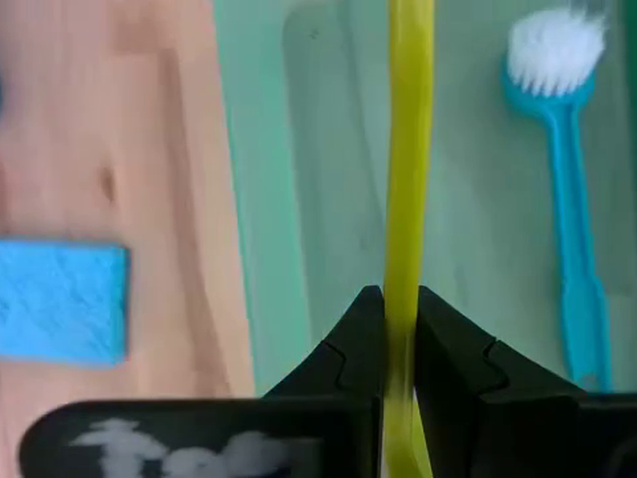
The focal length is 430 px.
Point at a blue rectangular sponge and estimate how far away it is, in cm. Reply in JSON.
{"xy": [33, 294], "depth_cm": 23.1}
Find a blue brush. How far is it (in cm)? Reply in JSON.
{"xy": [558, 37], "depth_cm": 17.6}
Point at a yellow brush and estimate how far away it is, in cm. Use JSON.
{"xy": [413, 86], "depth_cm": 9.6}
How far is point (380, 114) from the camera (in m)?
0.218
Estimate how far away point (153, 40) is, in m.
0.226
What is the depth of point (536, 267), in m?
0.214
